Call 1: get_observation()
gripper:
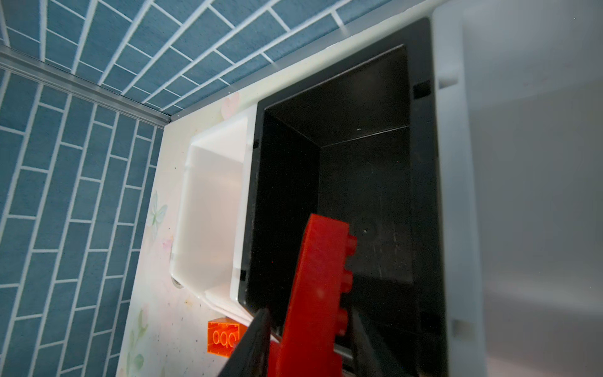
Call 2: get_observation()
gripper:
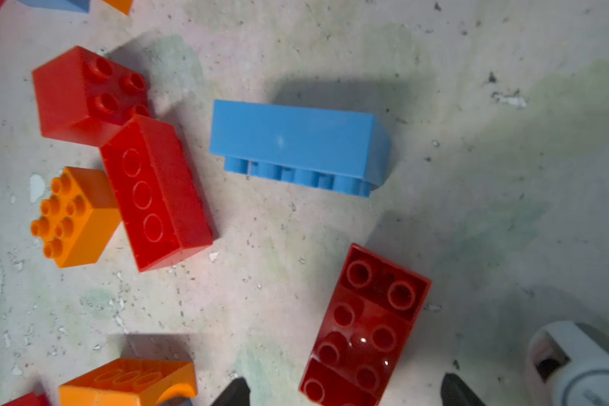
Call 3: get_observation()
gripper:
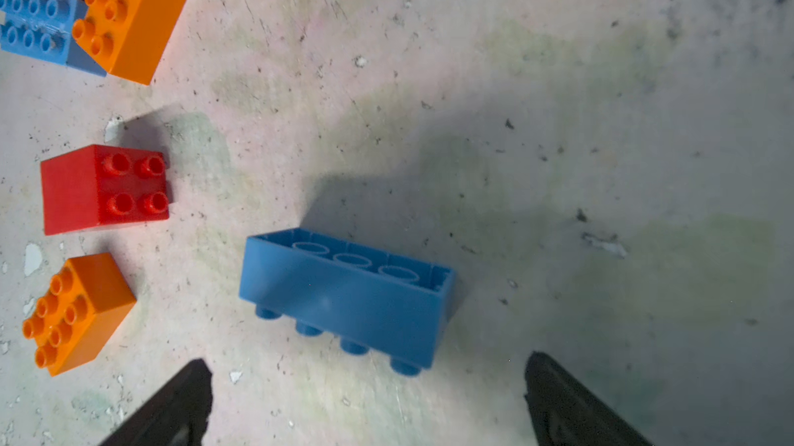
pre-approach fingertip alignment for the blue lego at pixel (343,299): left by 0.005 m / up by 0.017 m
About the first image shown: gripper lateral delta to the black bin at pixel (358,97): right by 0.036 m
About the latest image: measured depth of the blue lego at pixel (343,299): 0.095 m
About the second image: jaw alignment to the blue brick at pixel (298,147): left by 0.015 m / up by 0.068 m
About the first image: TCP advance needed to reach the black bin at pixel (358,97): 0.093 m
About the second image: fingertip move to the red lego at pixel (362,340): right by 0.009 m / up by 0.004 m / forward by 0.015 m
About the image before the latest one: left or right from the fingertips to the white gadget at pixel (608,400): right
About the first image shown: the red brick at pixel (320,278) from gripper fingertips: 0.027 m
